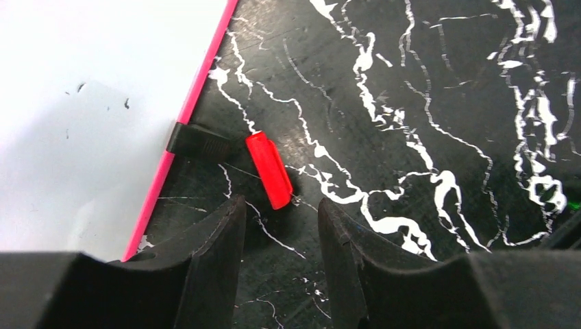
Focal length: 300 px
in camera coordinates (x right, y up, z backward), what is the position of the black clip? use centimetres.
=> -3.7, 1.1, -12.7
